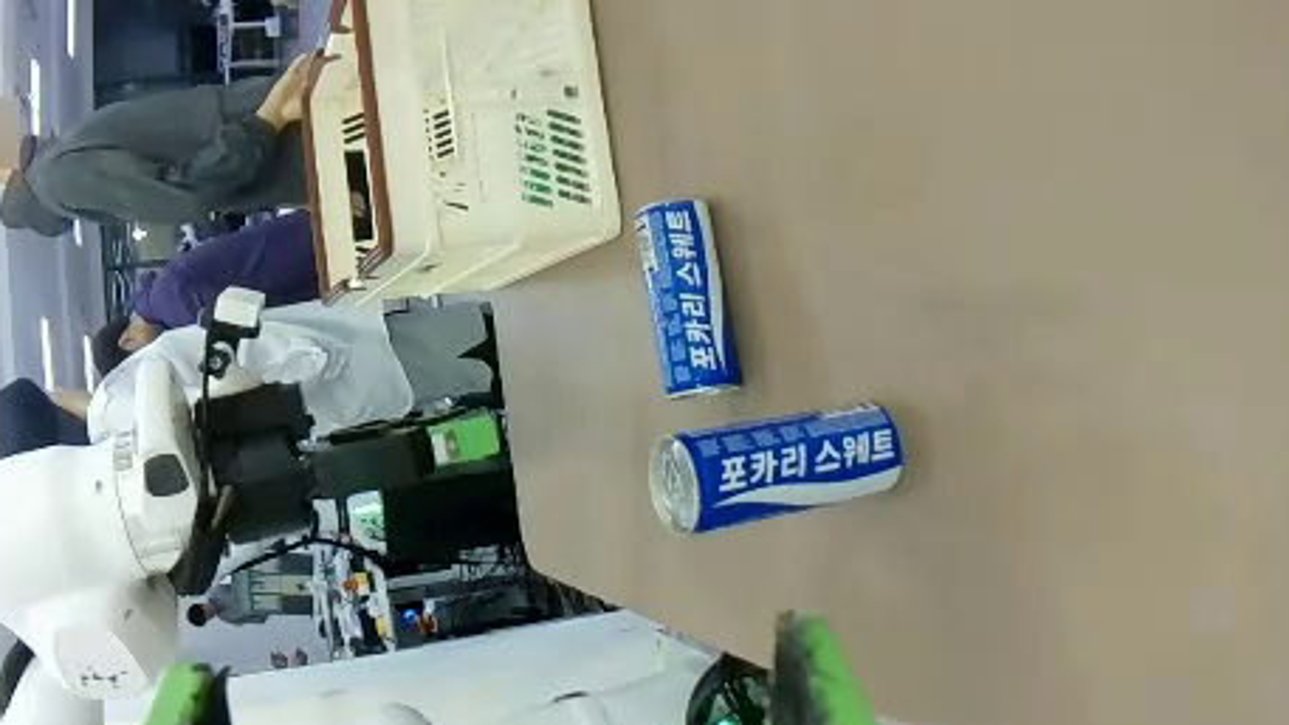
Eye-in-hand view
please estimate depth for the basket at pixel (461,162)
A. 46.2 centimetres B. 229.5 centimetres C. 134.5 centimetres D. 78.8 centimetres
D. 78.8 centimetres
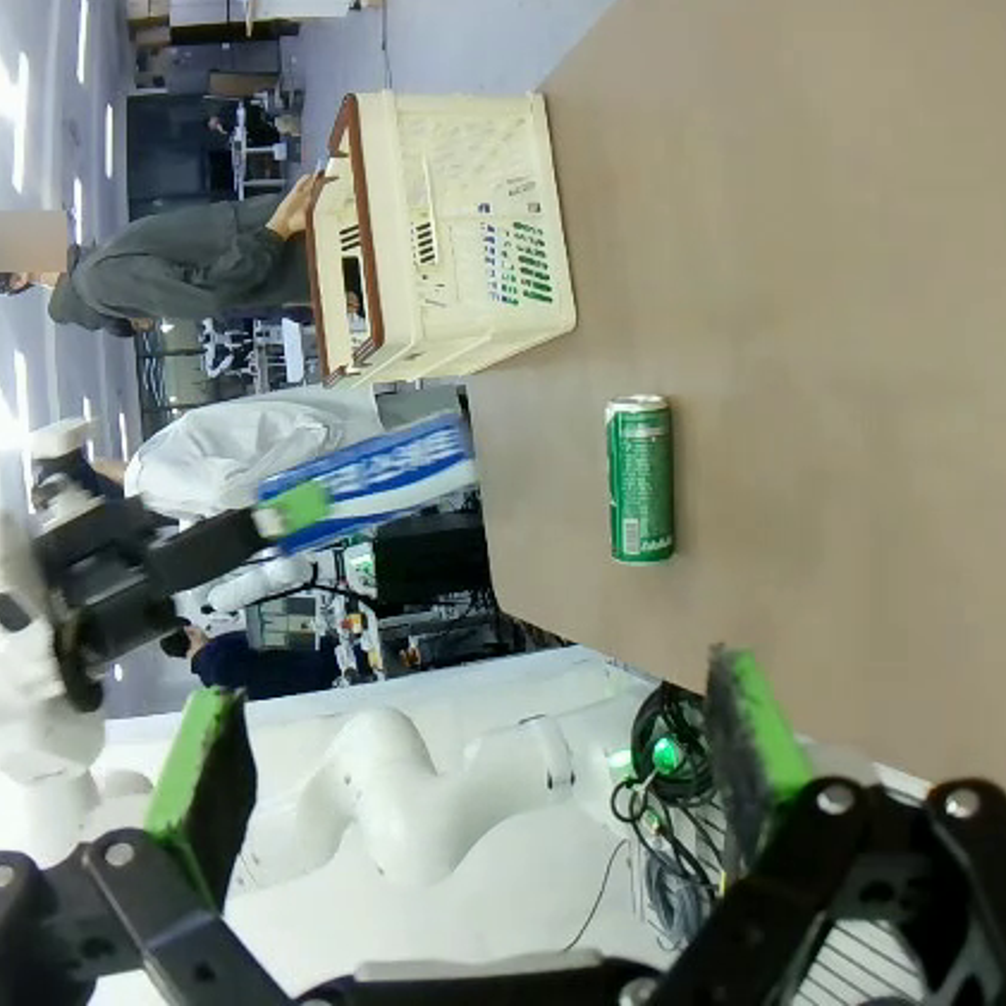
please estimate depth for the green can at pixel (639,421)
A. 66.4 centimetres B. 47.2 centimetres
A. 66.4 centimetres
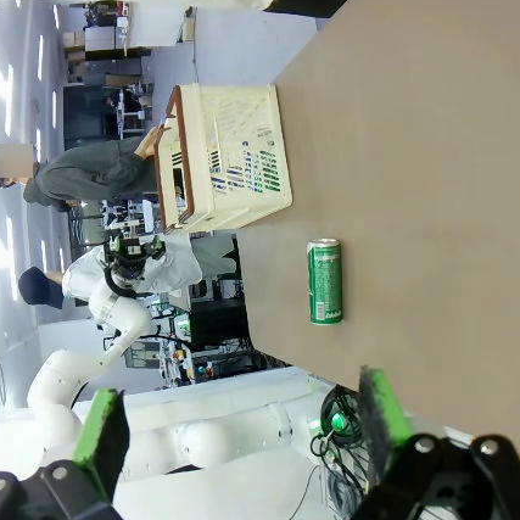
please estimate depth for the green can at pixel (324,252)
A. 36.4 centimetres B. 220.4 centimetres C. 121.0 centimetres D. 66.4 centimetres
D. 66.4 centimetres
